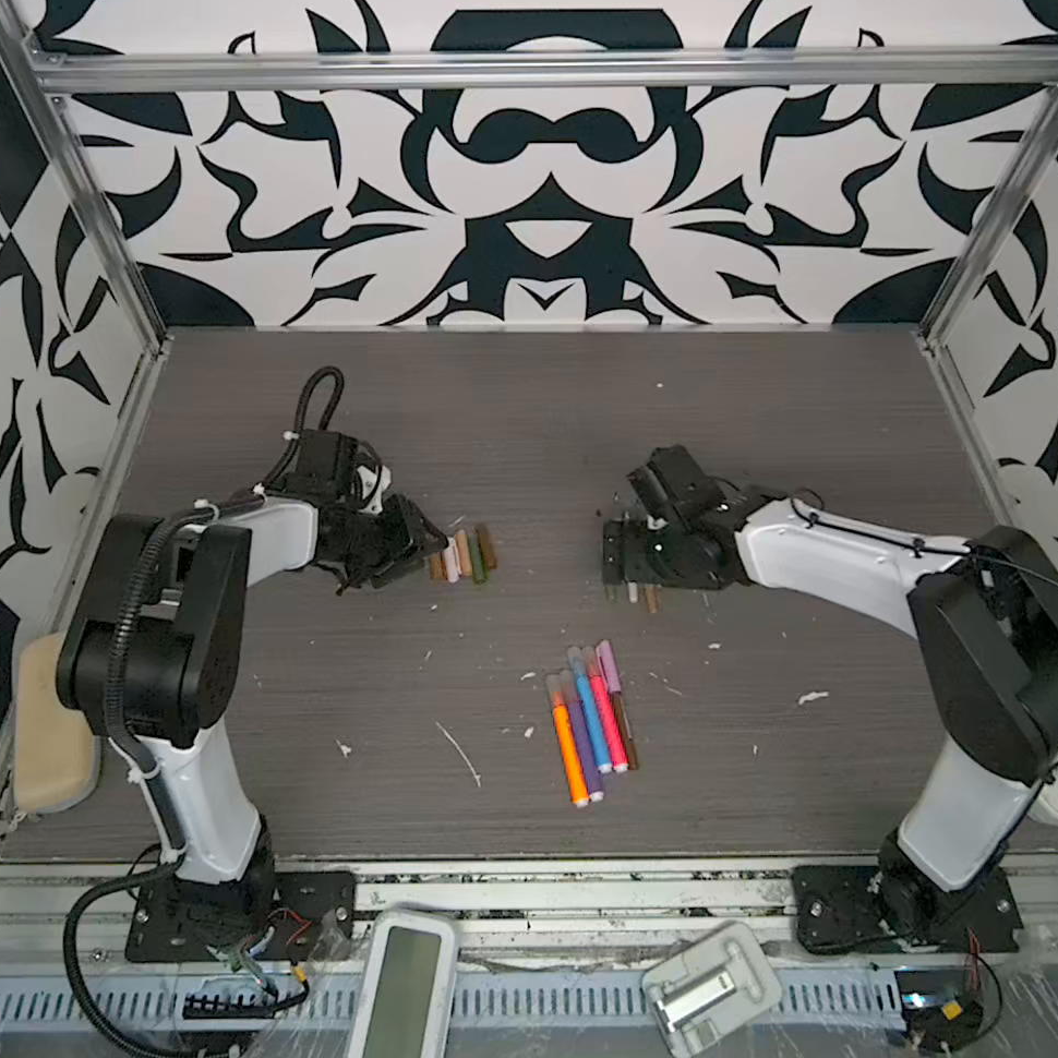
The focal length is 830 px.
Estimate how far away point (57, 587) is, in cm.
102.9
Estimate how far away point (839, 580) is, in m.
0.593
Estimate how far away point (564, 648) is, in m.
0.916
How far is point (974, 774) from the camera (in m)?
0.549
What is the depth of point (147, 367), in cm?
125.9
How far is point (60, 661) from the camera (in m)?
0.503
